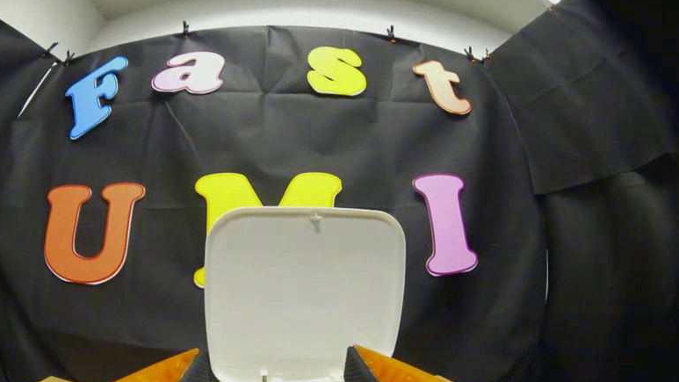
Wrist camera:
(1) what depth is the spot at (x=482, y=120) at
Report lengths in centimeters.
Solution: About 81.9 centimeters from the camera.
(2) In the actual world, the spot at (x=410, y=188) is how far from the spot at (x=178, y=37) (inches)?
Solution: roughly 36.4 inches
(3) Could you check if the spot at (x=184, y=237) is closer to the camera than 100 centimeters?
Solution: Yes.
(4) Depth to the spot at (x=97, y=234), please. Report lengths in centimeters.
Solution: It's roughly 46.7 centimeters from the lens.
